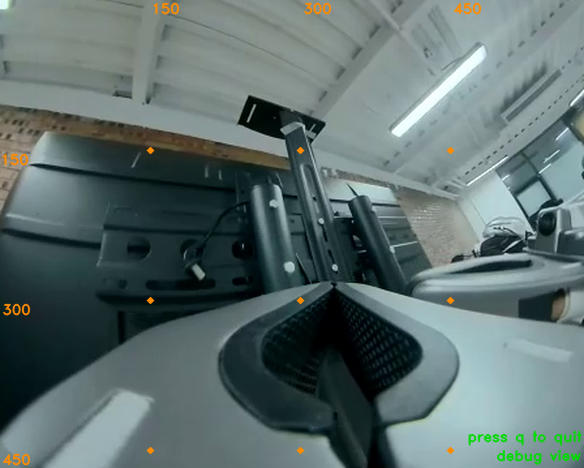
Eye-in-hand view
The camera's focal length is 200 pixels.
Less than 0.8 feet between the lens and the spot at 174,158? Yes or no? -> no
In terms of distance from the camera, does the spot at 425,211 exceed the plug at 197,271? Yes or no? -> yes
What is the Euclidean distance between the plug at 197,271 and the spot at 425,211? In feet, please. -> about 10.9 feet
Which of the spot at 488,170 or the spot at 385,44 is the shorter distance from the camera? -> the spot at 385,44
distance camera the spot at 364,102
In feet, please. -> about 5.3 feet
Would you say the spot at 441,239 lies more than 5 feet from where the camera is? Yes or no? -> yes
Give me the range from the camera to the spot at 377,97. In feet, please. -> about 5.1 feet
